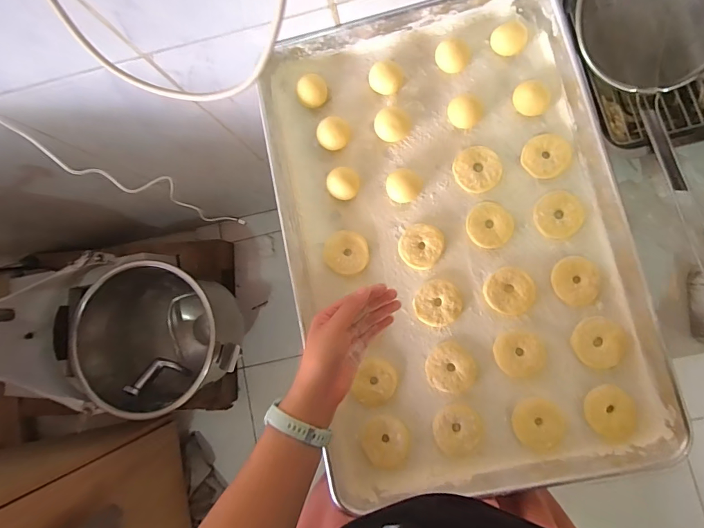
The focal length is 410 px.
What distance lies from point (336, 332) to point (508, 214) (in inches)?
10.62

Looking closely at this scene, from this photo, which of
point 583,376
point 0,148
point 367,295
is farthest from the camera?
point 0,148

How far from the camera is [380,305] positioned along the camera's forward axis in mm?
467

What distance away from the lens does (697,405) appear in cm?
109.7

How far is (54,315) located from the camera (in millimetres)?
1077

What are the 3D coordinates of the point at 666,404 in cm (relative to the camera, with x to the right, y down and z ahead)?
(35.5, 15.8, 44.3)

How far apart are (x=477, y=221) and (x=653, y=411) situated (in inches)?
11.74

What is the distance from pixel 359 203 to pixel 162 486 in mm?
1055

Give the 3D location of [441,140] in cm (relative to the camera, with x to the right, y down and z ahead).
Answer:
(12.3, -16.8, 53.5)

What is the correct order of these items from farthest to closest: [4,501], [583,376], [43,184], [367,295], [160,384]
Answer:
[160,384] → [43,184] → [4,501] → [583,376] → [367,295]

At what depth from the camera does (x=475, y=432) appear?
1.613ft

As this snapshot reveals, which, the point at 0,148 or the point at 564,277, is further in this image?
the point at 0,148

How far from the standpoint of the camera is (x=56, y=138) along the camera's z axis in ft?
2.167

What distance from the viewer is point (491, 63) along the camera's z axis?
53.3cm

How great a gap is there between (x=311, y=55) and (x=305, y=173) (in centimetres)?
16.3

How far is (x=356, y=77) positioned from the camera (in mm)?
550

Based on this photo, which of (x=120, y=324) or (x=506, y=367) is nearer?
(x=506, y=367)

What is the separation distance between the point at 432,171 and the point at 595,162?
0.650ft

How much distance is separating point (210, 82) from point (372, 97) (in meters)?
0.238

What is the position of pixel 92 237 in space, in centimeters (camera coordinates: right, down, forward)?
(-79.8, -8.5, 129.4)

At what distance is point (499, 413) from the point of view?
494mm

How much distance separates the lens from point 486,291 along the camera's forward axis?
506 mm

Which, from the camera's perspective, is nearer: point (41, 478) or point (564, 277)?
point (564, 277)
